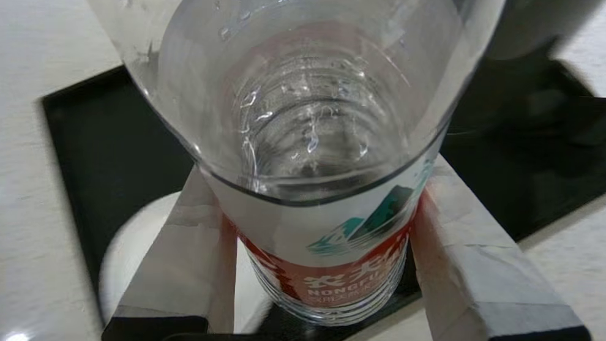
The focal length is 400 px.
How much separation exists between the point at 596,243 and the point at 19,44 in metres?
0.491

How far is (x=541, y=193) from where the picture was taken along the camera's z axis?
0.940 feet

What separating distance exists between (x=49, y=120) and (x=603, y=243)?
16.50 inches

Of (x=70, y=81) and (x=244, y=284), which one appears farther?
(x=70, y=81)

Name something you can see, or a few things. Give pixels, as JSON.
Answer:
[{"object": "clear water bottle", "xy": [329, 258]}]

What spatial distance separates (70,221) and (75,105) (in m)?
0.099

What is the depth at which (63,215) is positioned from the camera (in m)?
0.282

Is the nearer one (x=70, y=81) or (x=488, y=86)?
(x=488, y=86)

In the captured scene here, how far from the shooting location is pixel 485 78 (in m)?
0.243

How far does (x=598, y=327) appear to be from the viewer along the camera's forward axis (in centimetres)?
25.6

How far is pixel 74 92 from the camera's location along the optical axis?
321mm

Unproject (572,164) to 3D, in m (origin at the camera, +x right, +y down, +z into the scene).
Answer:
(0.192, -0.004, 0.294)

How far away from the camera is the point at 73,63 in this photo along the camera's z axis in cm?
33.8

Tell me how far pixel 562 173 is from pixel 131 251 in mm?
305

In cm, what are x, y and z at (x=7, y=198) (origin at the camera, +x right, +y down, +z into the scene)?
(-22.4, 2.1, 28.7)

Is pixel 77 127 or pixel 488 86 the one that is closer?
pixel 488 86

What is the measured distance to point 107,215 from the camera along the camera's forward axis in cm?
28.0

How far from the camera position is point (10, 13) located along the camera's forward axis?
0.366 metres
